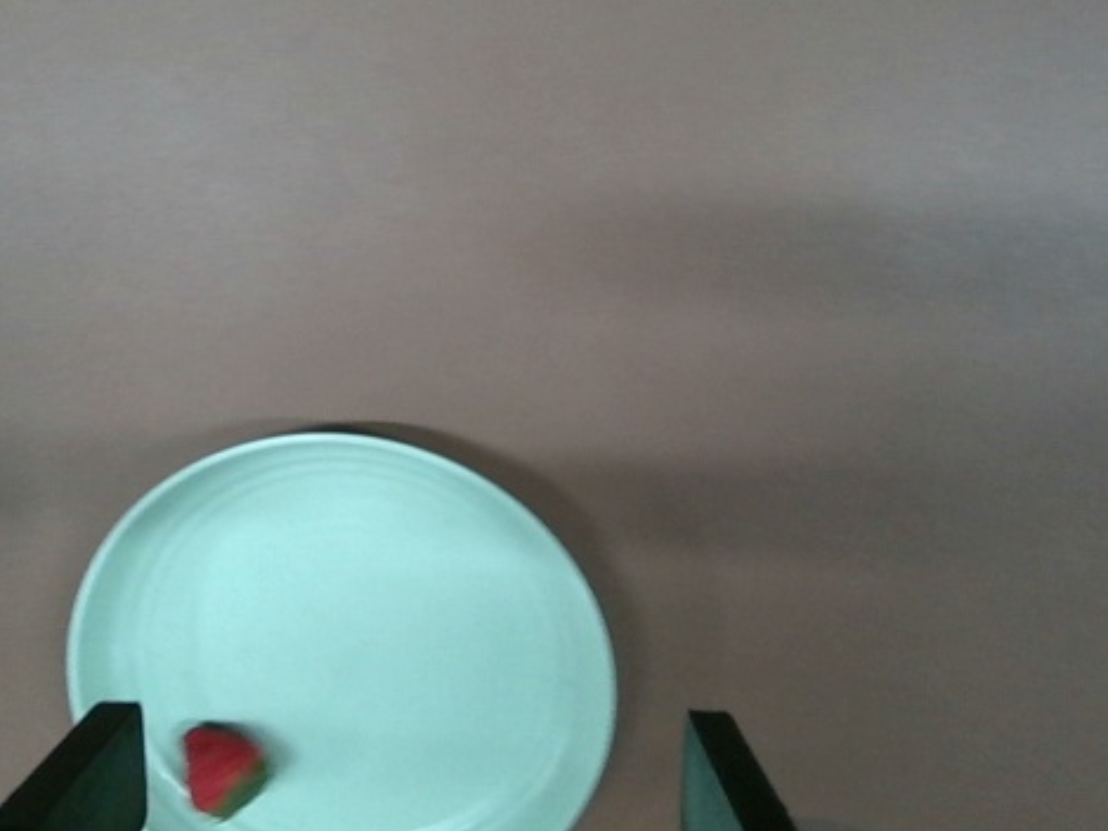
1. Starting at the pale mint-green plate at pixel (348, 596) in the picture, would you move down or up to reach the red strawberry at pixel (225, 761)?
down
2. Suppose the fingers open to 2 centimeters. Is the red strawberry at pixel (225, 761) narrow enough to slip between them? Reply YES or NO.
NO
